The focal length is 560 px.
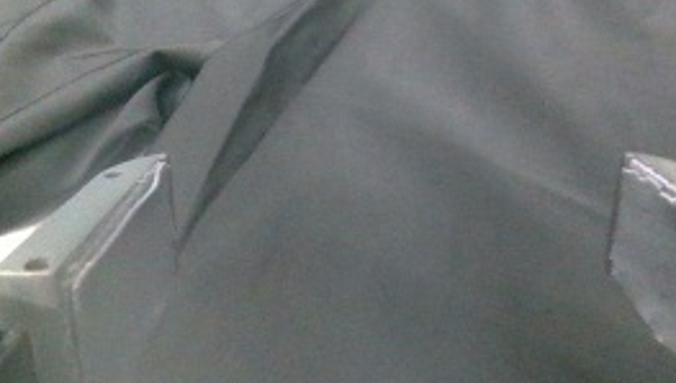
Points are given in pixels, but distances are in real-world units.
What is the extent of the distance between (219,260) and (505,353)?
0.079m

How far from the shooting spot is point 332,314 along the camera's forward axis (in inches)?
5.68

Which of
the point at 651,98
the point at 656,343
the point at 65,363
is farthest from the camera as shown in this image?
the point at 651,98

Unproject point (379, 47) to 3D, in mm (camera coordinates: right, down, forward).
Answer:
(14, -50, 193)

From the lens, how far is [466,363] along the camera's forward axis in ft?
0.433

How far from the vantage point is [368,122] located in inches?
6.91

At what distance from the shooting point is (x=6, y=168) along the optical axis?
173 mm

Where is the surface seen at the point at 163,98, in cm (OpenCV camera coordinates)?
(-6.1, -3.3, 19.5)

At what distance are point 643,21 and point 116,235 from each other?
176 mm

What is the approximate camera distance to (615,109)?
16.1cm

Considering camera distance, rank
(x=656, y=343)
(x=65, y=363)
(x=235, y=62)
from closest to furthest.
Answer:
(x=65, y=363), (x=656, y=343), (x=235, y=62)

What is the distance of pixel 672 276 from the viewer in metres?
0.082

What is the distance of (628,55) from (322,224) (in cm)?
10.9

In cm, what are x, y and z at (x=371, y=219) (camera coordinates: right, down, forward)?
(0.9, 0.8, 15.7)

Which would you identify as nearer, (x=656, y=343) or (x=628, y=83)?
(x=656, y=343)

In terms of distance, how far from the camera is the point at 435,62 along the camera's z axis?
0.603 feet

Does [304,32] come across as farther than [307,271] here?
Yes

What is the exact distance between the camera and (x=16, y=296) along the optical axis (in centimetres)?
6.3

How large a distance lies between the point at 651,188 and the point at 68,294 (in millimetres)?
82

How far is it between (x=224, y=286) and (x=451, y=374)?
6.3 centimetres

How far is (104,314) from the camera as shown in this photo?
0.071 meters

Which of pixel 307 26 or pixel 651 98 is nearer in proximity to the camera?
pixel 651 98
